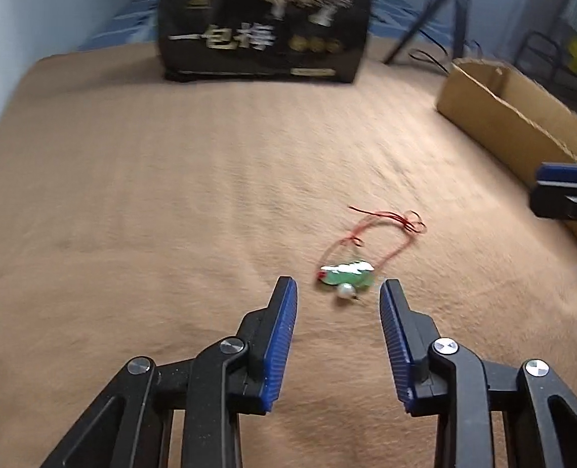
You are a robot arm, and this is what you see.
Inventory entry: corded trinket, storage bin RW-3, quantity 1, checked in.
Prompt: Give me the range from the camera to point 197,93. Answer in inches. Digits only.
Response: 11.5

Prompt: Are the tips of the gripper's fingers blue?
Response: Yes, the fingertips are blue.

Prompt: How far from the camera would you say the point located at 132,203 is (inches)? Digits only.
Response: 7.8

Prompt: Depth estimate for the point located at 263,22, please. Answer in inches. Digits only.
Response: 10.9

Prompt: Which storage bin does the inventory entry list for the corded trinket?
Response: RW-3

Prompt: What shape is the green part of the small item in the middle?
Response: Elongated, with rounded ends

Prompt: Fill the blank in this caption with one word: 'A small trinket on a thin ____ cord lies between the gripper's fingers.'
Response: Red

